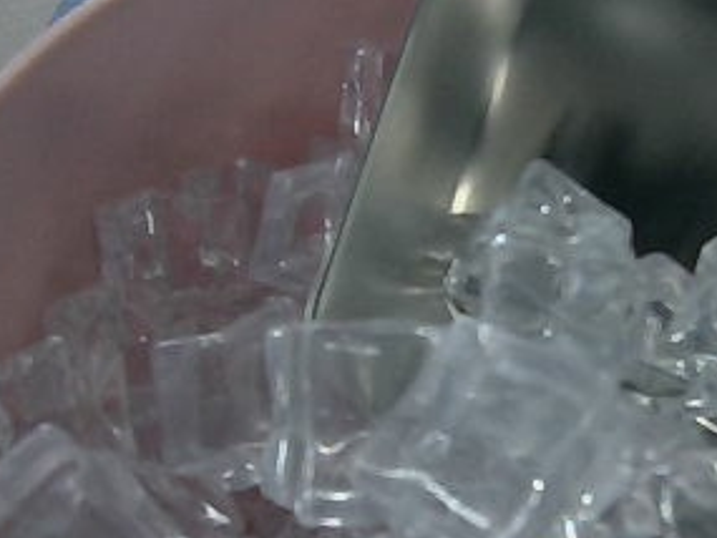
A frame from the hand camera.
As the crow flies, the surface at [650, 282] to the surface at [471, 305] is 27 millimetres.
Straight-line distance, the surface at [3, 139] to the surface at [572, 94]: 93 millimetres.
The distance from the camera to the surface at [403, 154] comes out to 197 millimetres.
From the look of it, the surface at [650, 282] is 173 millimetres from the camera.
